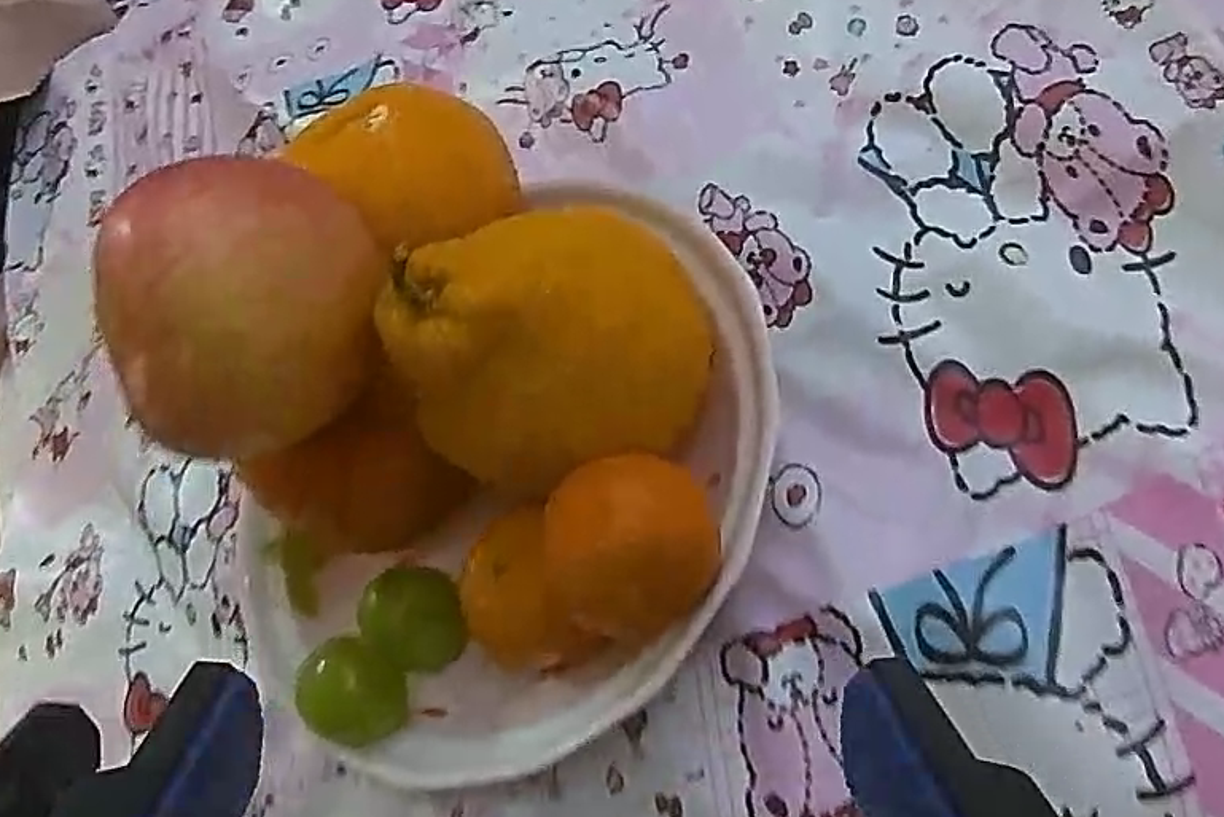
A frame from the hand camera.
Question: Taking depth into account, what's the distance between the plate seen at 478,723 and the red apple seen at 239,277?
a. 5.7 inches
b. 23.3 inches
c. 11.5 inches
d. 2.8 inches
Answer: a.

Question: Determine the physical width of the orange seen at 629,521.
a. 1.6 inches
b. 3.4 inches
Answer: a.

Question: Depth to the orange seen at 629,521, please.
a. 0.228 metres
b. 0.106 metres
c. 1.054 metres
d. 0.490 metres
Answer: a.

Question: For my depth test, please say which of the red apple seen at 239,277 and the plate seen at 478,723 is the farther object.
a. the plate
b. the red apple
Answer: a.

